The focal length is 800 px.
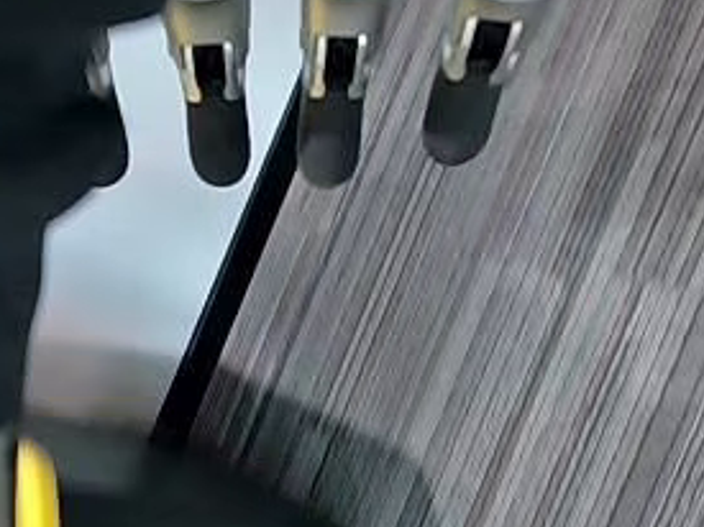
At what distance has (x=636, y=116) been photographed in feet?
2.349

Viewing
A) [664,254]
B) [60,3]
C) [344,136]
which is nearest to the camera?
[60,3]

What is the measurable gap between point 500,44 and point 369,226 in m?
0.642

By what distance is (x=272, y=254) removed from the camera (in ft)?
2.768

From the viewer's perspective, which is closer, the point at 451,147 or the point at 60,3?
the point at 60,3

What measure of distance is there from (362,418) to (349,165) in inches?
22.73

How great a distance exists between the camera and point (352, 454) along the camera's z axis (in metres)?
0.730

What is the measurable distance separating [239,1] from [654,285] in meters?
0.581

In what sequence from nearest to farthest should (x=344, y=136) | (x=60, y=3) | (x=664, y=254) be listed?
(x=60, y=3), (x=344, y=136), (x=664, y=254)

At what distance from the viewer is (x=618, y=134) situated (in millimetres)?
716

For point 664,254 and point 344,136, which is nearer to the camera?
point 344,136

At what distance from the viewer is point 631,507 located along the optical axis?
0.621 m

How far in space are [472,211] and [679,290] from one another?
17.6cm

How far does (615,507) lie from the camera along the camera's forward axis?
62.6cm

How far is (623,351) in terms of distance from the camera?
0.661 meters

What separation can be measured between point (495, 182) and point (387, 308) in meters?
0.141

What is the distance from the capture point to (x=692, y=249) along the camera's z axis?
0.662 meters

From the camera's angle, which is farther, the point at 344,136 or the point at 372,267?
the point at 372,267

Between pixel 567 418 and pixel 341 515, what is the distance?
205mm

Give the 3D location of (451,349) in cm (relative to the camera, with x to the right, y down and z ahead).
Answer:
(8.3, 7.4, 72.0)

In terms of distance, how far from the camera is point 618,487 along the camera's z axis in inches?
24.77

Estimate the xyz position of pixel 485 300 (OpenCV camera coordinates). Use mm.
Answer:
(109, 33, 721)

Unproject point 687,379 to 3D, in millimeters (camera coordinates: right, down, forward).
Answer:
(233, 86, 635)
